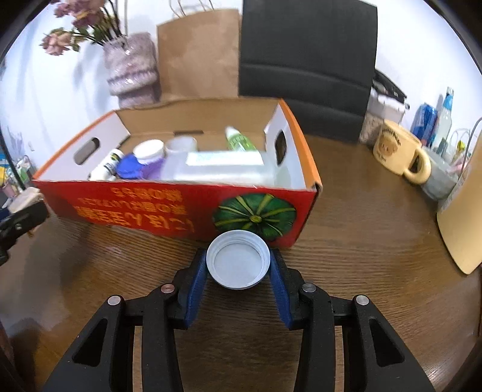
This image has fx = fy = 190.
* **required jaw opening for the round white plastic screw cap:** 4 cm
* **the round white plastic screw cap depth value:** 12 cm
* **the round white plastic screw cap @ (238, 259) distance from the red cardboard box @ (181, 208):** 5 cm
